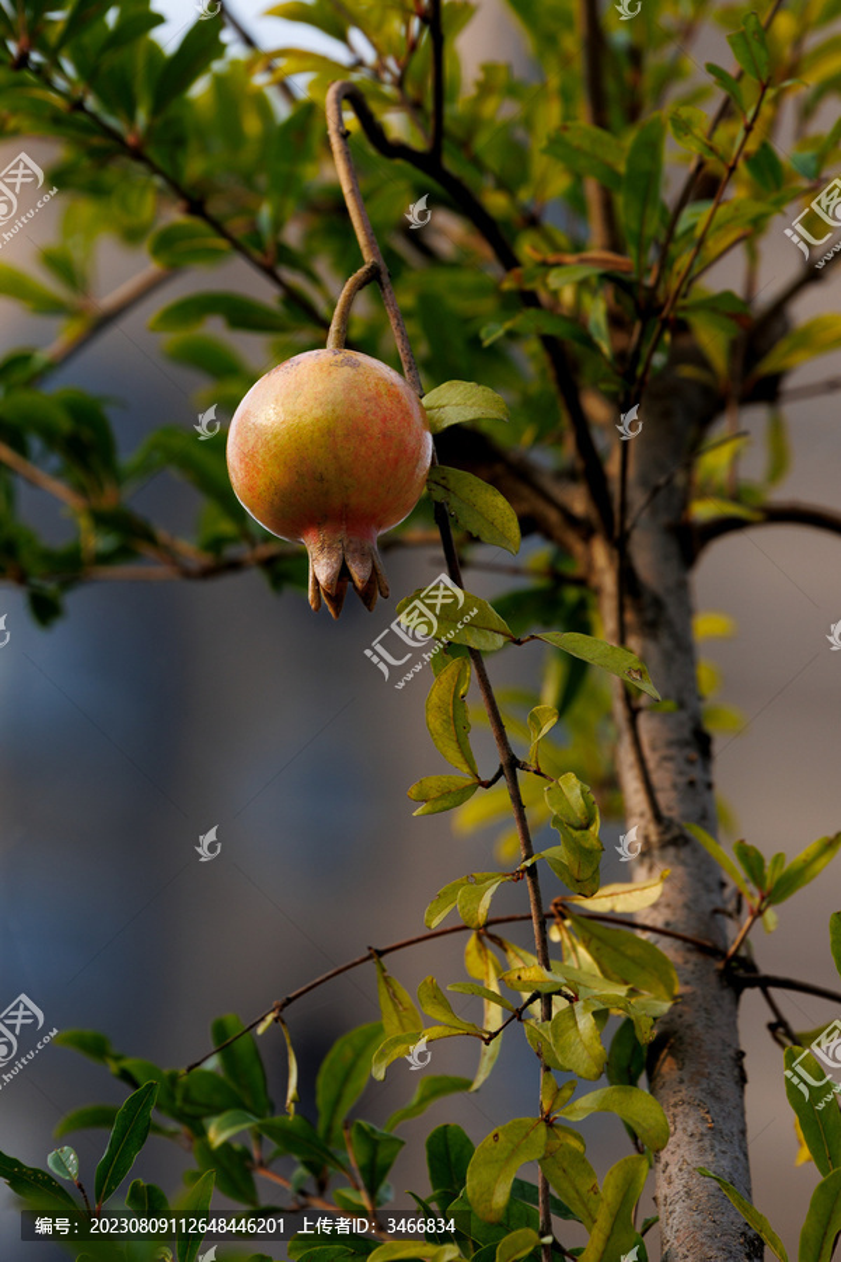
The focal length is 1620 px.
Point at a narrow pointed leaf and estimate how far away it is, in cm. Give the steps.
Location: (125, 1140)
Edges: (98, 1203), (150, 1083)
Span in the image = sqrt((150 - 98)^2 + (1203 - 1083)^2) = 131 px
Real span ≈ 5.2 cm
Distance = focal length * real span / span in the image = 1620 * 5.2 / 131 = 64.3 cm
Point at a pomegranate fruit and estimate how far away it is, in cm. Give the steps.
Location: (331, 464)
Edges: (320, 352), (337, 616)
Span in the image = sqrt((337 - 320)^2 + (616 - 352)^2) = 265 px
Real span ≈ 9.0 cm
Distance = focal length * real span / span in the image = 1620 * 9.0 / 265 = 55.0 cm
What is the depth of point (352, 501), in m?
0.553
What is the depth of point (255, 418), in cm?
55.4
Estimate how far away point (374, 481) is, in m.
0.550
